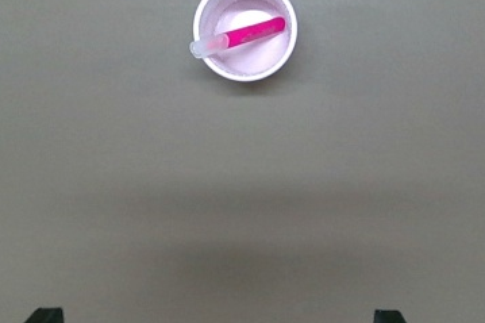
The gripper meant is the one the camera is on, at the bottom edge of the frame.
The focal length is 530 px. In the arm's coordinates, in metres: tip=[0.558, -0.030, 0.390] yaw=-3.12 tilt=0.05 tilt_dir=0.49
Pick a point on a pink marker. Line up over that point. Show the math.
Pink marker: at (220, 42)
Spot straight below the gripper: (261, 140)
Offset right in the picture ≈ -0.032 m
Offset up in the picture ≈ 0.100 m
Picture right, in the arm's axes = (cos(yaw), sin(yaw)) = (cos(-3.12), sin(-3.12)) = (-1.000, -0.022)
Picture up, in the arm's axes = (-sin(yaw), cos(yaw)) = (0.022, -1.000)
Move = offset right × picture right + offset up × picture up = -0.032 × (-1.000, -0.022) + 0.100 × (0.022, -1.000) = (0.034, -0.099) m
Target = tip + move = (0.558, -0.030) + (0.034, -0.099) = (0.592, -0.129) m
Distance to move = √(0.034² + (-0.099)²) = 0.105 m
Already lined up (within 0.02 m)? 0.105 ≥ 0.02, so no
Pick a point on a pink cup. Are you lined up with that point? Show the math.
Pink cup: at (242, 2)
Spot straight below the gripper: (261, 140)
Offset right in the picture ≈ -0.017 m
Offset up in the picture ≈ 0.142 m
Picture right, in the arm's axes = (cos(yaw), sin(yaw)) = (cos(-3.12), sin(-3.12)) = (-1.000, -0.022)
Picture up, in the arm's axes = (-sin(yaw), cos(yaw)) = (0.022, -1.000)
Move = offset right × picture right + offset up × picture up = -0.017 × (-1.000, -0.022) + 0.142 × (0.022, -1.000) = (0.020, -0.142) m
Target = tip + move = (0.558, -0.030) + (0.020, -0.142) = (0.578, -0.172) m
Distance to move = √(0.020² + (-0.142)²) = 0.143 m
Lined up (within 0.02 m)? 0.143 ≥ 0.02, so no
